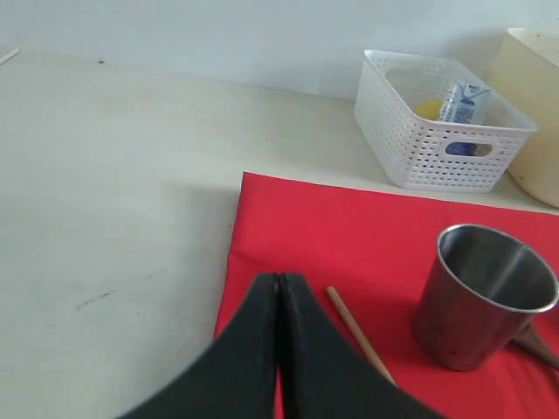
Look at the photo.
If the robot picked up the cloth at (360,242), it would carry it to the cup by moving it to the right in the frame.
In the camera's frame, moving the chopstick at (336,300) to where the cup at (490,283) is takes 11cm to the right, 2cm up and 1cm back.
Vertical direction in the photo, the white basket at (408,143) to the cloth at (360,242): down.
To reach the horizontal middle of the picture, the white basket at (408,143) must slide left.
